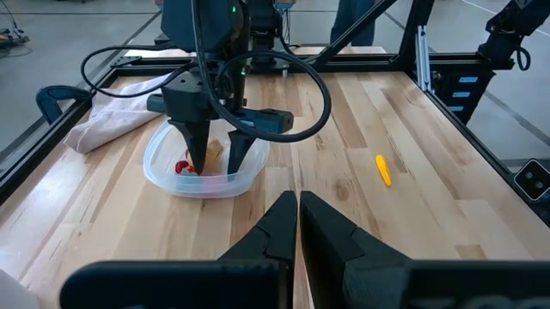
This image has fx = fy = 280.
sideways move to the container at 167,147: 0.19 m left
the container at 167,147 depth along approach from the fingertips: 0.34 m
